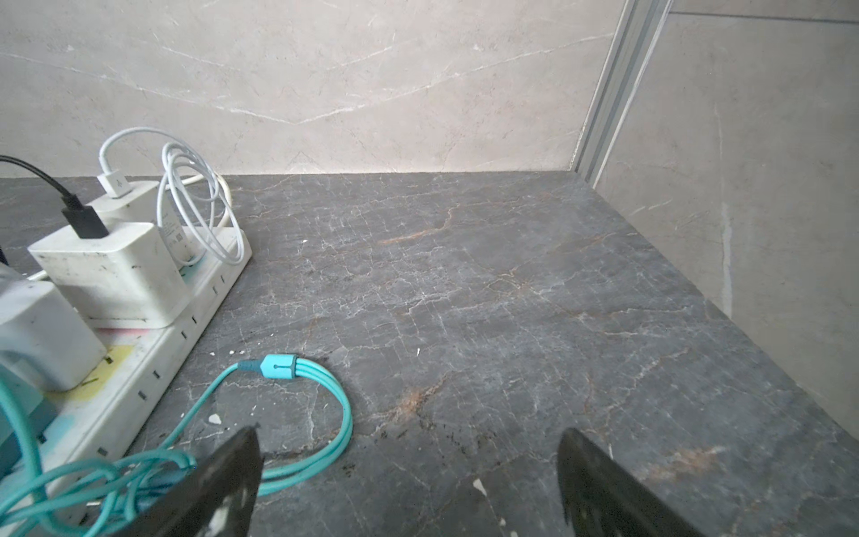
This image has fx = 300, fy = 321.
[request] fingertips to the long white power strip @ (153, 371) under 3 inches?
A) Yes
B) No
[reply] B) No
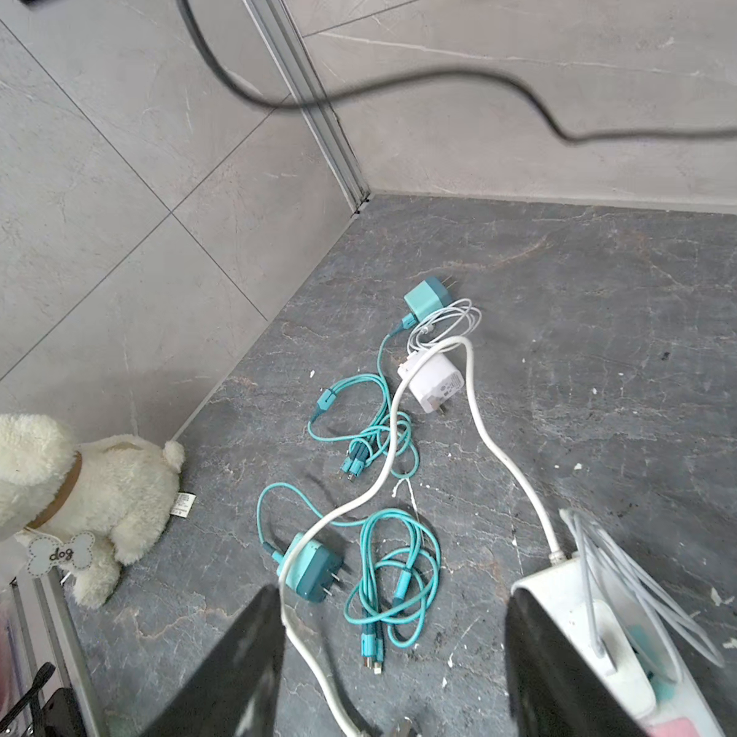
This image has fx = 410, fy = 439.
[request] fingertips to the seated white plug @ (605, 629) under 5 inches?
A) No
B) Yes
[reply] A) No
